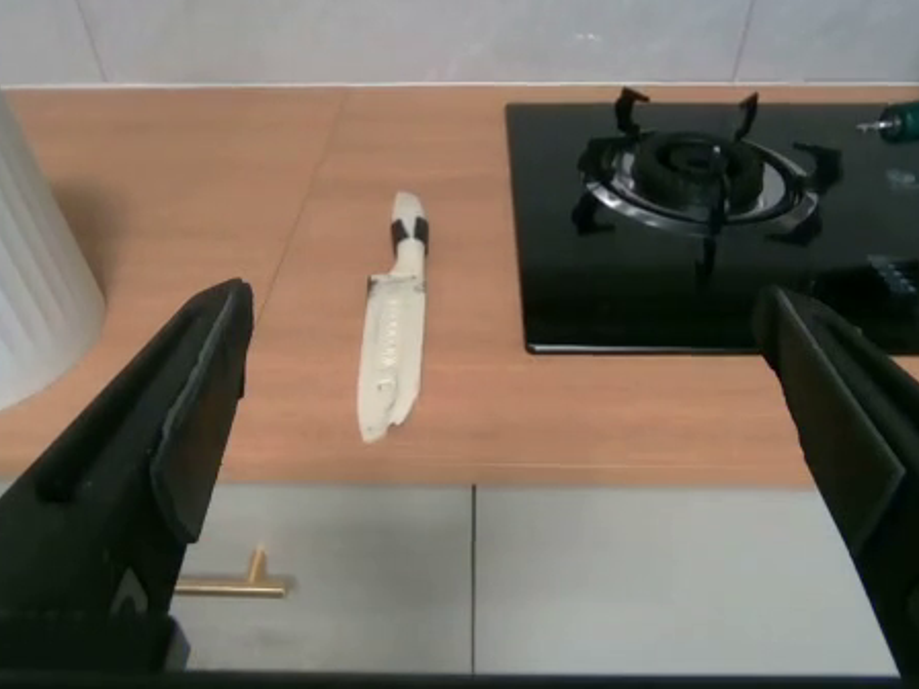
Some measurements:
Please check if the knife's width goes beyond 70 millimeters. Return a boolean. false
Find the real distance, not the image one, between the burner and the knife. Measure in mm. Tell me briefly. It comes to 328 millimeters.
whats closer to the camera the knife or the burner
Tell me briefly. the knife
